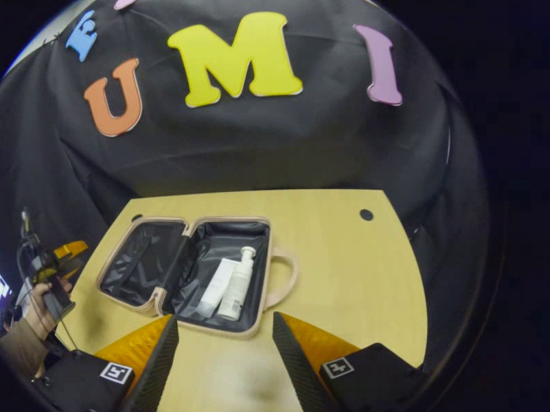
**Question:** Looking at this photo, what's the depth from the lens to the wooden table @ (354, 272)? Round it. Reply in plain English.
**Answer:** About 52 cm.

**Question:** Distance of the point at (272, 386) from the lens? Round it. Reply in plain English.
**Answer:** The camera is 29 cm from the point at (272, 386).

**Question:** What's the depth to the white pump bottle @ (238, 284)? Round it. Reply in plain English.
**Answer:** Roughly 45 cm from the viewpoint.

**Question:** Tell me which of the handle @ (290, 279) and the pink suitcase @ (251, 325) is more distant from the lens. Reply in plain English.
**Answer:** The handle is deeper.

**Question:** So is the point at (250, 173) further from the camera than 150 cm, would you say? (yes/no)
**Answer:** no

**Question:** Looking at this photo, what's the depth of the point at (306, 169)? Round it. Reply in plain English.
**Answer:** It's 80 cm away.

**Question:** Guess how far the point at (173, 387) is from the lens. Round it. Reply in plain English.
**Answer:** Somewhere near 27 cm.

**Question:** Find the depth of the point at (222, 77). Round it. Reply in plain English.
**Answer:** Looks like 57 cm.

